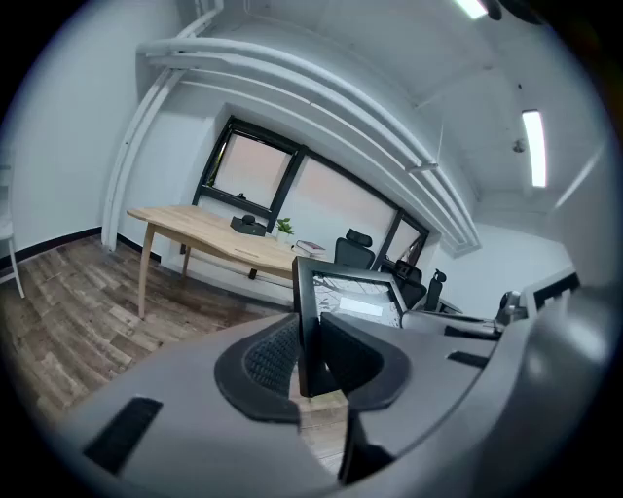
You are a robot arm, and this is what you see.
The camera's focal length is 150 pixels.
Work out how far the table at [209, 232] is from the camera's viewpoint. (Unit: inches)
~27 in
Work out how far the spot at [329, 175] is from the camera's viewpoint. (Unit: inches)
~67 in
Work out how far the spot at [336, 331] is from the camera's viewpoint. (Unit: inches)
~3 in
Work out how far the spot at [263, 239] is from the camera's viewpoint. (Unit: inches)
~41 in
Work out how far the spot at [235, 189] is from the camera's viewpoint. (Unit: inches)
~61 in
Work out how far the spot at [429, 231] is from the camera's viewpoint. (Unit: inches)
~92 in
